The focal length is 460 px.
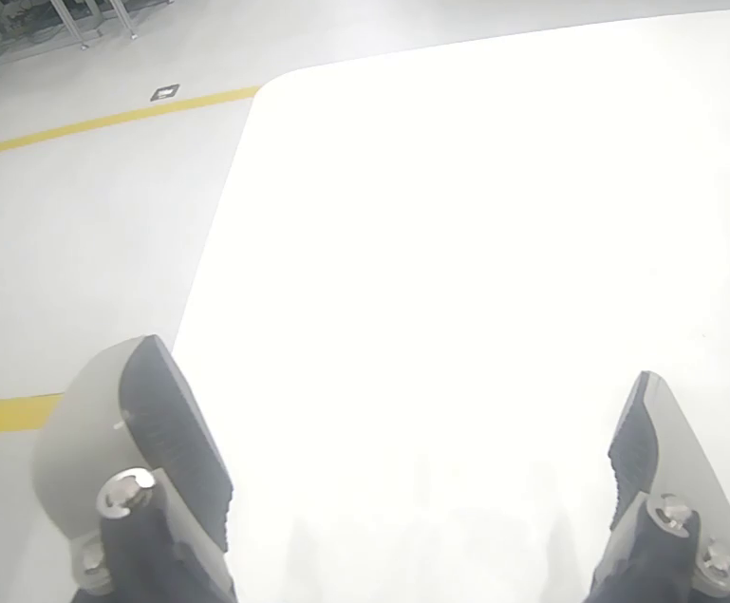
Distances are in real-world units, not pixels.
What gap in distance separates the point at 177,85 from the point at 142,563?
8.829ft

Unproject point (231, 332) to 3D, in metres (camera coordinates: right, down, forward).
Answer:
(-0.084, 0.020, 0.294)

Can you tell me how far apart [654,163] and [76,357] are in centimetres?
150.4

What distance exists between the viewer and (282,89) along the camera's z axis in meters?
0.50

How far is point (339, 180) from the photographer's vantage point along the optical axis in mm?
376

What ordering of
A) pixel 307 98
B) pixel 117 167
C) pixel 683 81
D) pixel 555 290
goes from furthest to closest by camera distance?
pixel 117 167
pixel 307 98
pixel 683 81
pixel 555 290

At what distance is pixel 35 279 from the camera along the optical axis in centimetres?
165.2

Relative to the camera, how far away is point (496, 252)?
292 millimetres

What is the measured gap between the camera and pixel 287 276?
1.039 ft

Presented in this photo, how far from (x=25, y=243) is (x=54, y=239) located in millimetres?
144

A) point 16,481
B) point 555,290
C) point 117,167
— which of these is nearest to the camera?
point 555,290

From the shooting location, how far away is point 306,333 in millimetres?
281

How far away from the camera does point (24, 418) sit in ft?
4.16

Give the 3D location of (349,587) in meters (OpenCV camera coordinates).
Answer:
(-0.007, 0.121, 0.181)

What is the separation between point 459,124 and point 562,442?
0.955 ft

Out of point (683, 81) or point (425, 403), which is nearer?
point (425, 403)

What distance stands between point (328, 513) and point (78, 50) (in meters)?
3.73

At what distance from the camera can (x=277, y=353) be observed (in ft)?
0.90

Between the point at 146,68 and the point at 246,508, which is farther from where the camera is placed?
the point at 146,68

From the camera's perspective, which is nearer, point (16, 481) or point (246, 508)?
point (246, 508)

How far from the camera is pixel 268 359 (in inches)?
10.76

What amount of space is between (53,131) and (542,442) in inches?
111.82

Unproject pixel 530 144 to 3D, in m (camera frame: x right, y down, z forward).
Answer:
(0.130, -0.123, 0.359)
